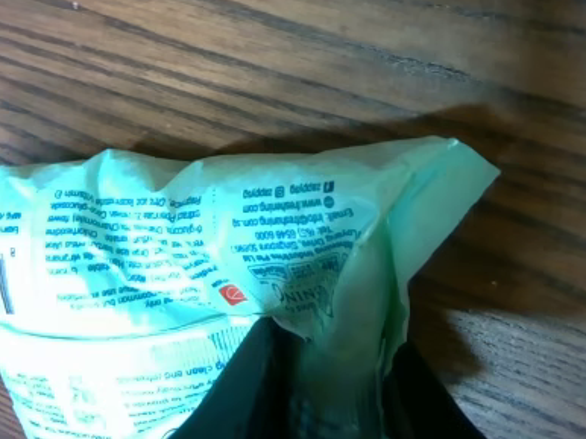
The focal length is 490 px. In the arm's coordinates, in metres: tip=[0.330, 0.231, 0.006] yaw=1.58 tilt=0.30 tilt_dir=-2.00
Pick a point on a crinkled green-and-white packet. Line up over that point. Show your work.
Crinkled green-and-white packet: pixel (128, 252)
Going straight down, the gripper lands at: (361, 305)
Offset right in the picture ≈ -0.043 m
Offset up in the picture ≈ 0.015 m
Picture right, in the arm's axes = (cos(yaw), sin(yaw)) = (cos(1.58), sin(1.58)) = (-0.009, 1.000)
Picture up, in the arm's axes = (-sin(yaw), cos(yaw)) = (-1.000, -0.009)
Move = offset right × picture right + offset up × picture up = -0.043 × (-0.009, 1.000) + 0.015 × (-1.000, -0.009) = (-0.015, -0.043) m
Goal = tip + move = (0.330, 0.231) + (-0.015, -0.043) = (0.315, 0.188) m
Length of the move = √((-0.015)² + (-0.043)²) = 0.046 m
Lined up already (within 0.02 m)? 0.046 ≥ 0.02, so no
